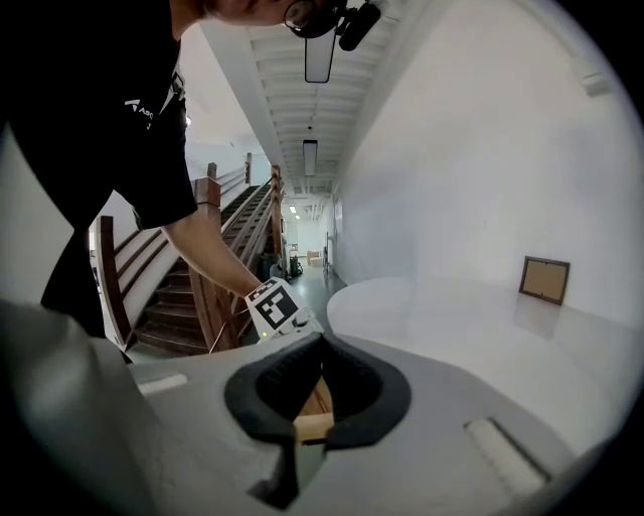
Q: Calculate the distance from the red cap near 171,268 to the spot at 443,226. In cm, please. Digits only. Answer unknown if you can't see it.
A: unknown
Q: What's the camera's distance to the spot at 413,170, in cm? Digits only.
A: 90.0
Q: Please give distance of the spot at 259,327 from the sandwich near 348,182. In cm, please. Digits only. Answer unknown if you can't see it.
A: unknown
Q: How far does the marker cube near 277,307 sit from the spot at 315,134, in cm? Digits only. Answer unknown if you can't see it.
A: 338.4
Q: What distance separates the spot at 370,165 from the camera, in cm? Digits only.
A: 165.9
